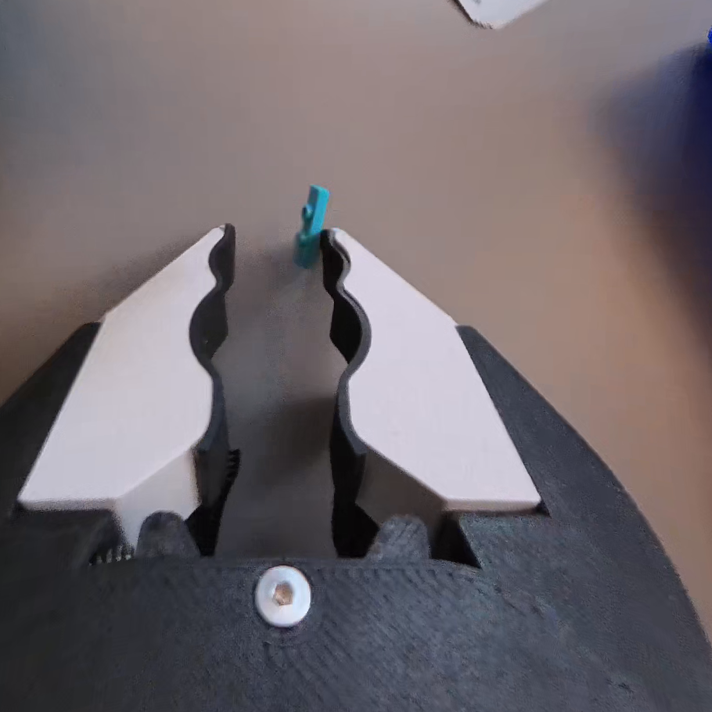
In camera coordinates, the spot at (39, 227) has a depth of 13.4 centimetres.
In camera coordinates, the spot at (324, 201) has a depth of 14.3 centimetres.
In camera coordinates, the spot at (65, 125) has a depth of 13.5 centimetres.
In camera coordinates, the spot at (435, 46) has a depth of 16.1 centimetres.
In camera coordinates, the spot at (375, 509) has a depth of 8.0 centimetres.
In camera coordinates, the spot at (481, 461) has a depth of 7.7 centimetres.
